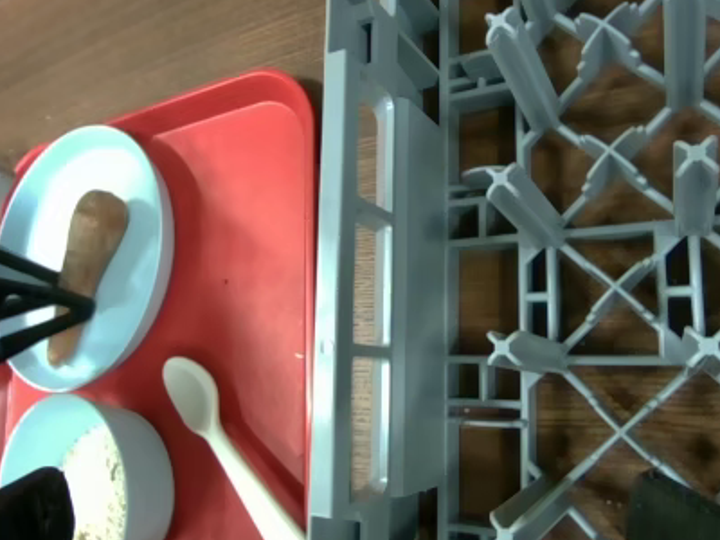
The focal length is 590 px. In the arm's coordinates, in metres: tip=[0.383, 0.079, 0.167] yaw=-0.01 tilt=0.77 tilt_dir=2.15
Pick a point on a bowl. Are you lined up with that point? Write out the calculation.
Bowl: pixel (63, 414)
Spot straight below the gripper: (544, 436)
Error right in the picture ≈ -0.271 m
Error up in the picture ≈ 0.004 m
Picture right, in the arm's axes = (cos(yaw), sin(yaw)) = (cos(-0.01), sin(-0.01)) = (1.000, -0.010)
Picture up, in the arm's axes = (-sin(yaw), cos(yaw)) = (0.010, 1.000)
Move = error right × picture right + error up × picture up = -0.271 × (1.000, -0.010) + 0.004 × (0.010, 1.000) = (-0.271, 0.007) m
Goal = tip + move = (0.383, 0.079) + (-0.271, 0.007) = (0.112, 0.086) m
Length of the move = √((-0.271)² + 0.007²) = 0.271 m
Lined up (within 0.02 m)? 0.271 ≥ 0.02, so no
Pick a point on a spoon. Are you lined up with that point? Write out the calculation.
Spoon: pixel (193, 387)
Spot straight below the gripper: (544, 436)
Error right in the picture ≈ -0.192 m
Error up in the picture ≈ 0.020 m
Picture right, in the arm's axes = (cos(yaw), sin(yaw)) = (cos(-0.01), sin(-0.01)) = (1.000, -0.010)
Picture up, in the arm's axes = (-sin(yaw), cos(yaw)) = (0.010, 1.000)
Move = error right × picture right + error up × picture up = -0.192 × (1.000, -0.010) + 0.020 × (0.010, 1.000) = (-0.192, 0.022) m
Goal = tip + move = (0.383, 0.079) + (-0.192, 0.022) = (0.191, 0.101) m
Length of the move = √((-0.192)² + 0.022²) = 0.193 m
Lined up (within 0.02 m)? 0.193 ≥ 0.02, so no
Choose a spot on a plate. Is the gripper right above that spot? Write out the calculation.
Plate: pixel (92, 161)
Spot straight below the gripper: (544, 436)
Error right in the picture ≈ -0.304 m
Error up in the picture ≈ 0.182 m
Picture right, in the arm's axes = (cos(yaw), sin(yaw)) = (cos(-0.01), sin(-0.01)) = (1.000, -0.010)
Picture up, in the arm's axes = (-sin(yaw), cos(yaw)) = (0.010, 1.000)
Move = error right × picture right + error up × picture up = -0.304 × (1.000, -0.010) + 0.182 × (0.010, 1.000) = (-0.302, 0.185) m
Goal = tip + move = (0.383, 0.079) + (-0.302, 0.185) = (0.081, 0.264) m
Length of the move = √((-0.302)² + 0.185²) = 0.354 m
Lined up (within 0.02 m)? 0.354 ≥ 0.02, so no
